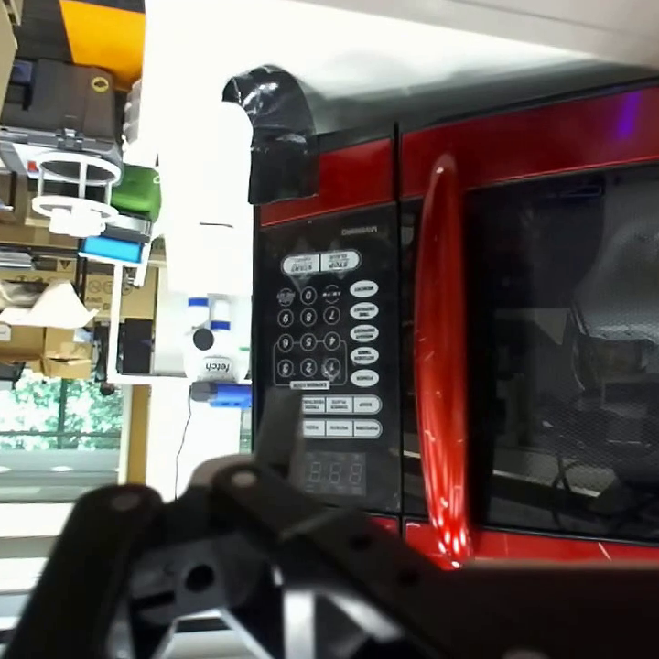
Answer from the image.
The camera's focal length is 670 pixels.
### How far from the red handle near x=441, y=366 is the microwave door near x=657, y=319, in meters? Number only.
0.109

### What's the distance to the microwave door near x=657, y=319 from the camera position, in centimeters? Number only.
33.2

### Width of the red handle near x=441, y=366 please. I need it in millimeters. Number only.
26

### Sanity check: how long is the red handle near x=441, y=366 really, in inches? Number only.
8.2

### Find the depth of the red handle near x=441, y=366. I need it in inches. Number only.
13.3

